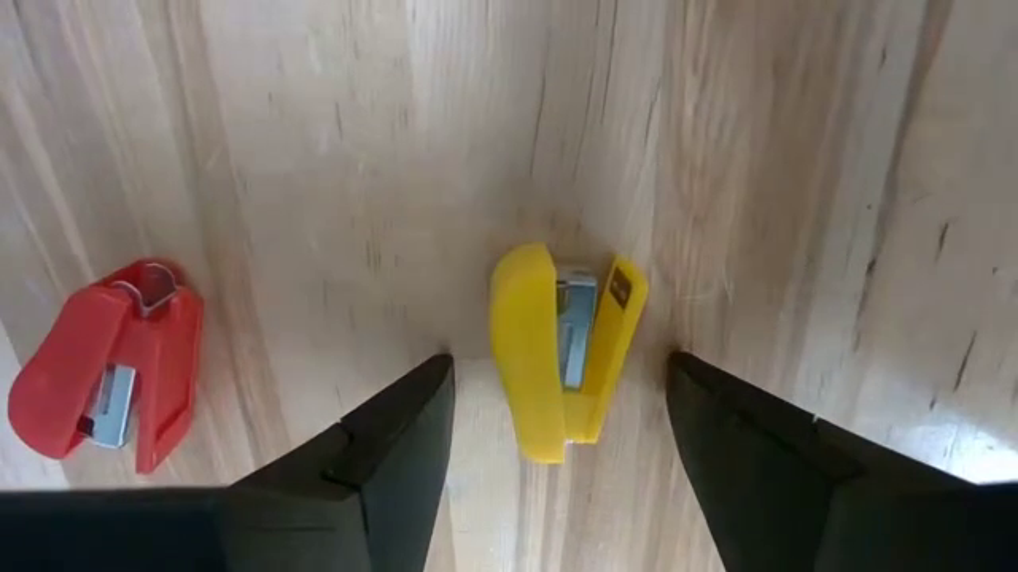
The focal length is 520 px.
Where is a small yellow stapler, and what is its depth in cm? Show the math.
Pixel: (560, 343)
Edges: (539, 460), (572, 271)
Apparent size = sqrt((572 - 539)^2 + (460 - 271)^2) = 192 px
Physical size ≈ 3.6 cm
Depth = focal length * physical size / apparent size = 520 * 3.6 / 192 = 9.8 cm
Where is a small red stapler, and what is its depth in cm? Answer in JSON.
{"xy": [112, 367], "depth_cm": 9.4}
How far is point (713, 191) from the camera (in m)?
0.09
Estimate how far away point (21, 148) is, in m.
0.09
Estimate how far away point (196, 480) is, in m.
0.12
